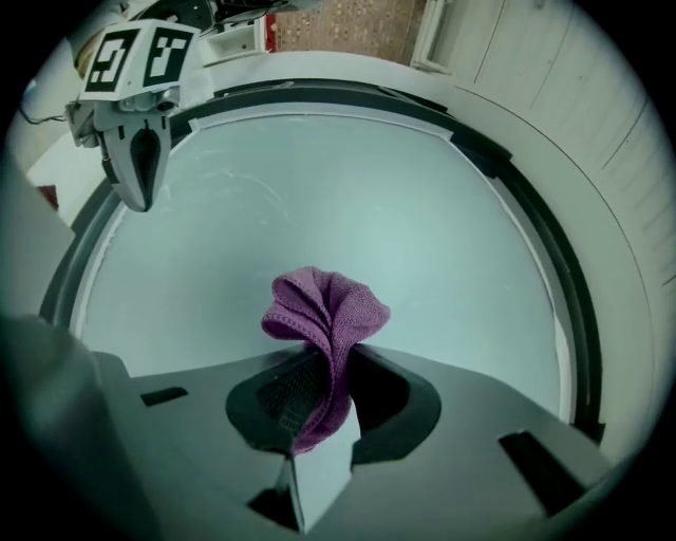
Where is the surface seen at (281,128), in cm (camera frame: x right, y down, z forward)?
(-19.3, -46.6, 42.7)

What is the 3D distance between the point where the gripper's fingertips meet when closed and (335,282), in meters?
0.042

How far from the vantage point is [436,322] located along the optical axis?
18.9cm

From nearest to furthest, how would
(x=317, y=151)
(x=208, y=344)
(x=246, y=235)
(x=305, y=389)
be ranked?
(x=305, y=389) < (x=208, y=344) < (x=246, y=235) < (x=317, y=151)

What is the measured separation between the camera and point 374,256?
22.5cm

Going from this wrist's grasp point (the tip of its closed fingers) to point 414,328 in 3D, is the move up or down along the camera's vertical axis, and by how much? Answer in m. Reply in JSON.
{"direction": "down", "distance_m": 0.027}

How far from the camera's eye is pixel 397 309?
193 mm

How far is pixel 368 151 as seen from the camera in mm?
379

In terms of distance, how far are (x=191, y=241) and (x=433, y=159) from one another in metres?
0.676

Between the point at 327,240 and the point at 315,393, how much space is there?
0.186 meters

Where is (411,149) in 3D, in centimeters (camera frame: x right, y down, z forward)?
(24.4, -38.6, 43.6)

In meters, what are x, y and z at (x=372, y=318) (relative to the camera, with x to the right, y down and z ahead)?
(0.022, 0.034, 0.099)

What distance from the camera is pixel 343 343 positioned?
9.5cm

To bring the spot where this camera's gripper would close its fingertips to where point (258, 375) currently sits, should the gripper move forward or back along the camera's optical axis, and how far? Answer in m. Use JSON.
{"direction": "back", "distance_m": 0.050}

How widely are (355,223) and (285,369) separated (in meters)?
0.223

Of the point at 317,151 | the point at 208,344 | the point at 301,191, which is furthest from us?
the point at 317,151

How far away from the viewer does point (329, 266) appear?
8.25 inches

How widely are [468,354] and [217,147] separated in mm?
774

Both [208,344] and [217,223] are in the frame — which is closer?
[208,344]

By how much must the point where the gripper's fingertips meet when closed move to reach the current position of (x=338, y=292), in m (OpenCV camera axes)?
(0.007, -0.034, 0.005)

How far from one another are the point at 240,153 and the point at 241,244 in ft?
1.034

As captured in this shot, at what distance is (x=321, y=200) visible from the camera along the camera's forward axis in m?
0.266

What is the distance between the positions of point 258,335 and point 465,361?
27.2 cm

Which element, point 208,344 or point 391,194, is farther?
point 391,194

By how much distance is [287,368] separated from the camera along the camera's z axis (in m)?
0.067

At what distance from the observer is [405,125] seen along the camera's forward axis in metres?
0.560
